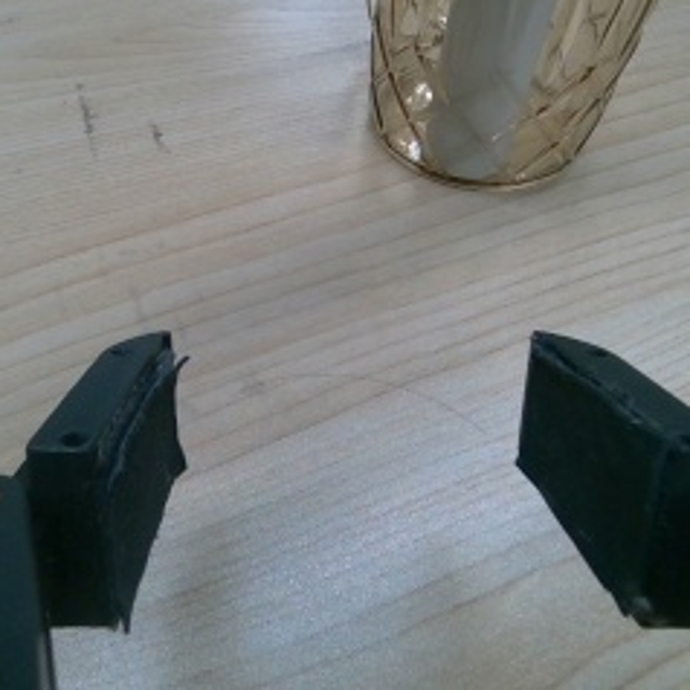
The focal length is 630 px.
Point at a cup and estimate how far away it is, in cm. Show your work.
Position in the image: (514, 82)
Opposite edges: (372, 91), (613, 91)
Size in pixels = 613 - 372 = 241 px
True size ~ 6.7 cm
Distance = focal length * true size / size in pixels = 630 * 6.7 / 241 = 17.5 cm
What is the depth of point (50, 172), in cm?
19.8
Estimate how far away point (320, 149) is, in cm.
20.3
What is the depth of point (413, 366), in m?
0.16
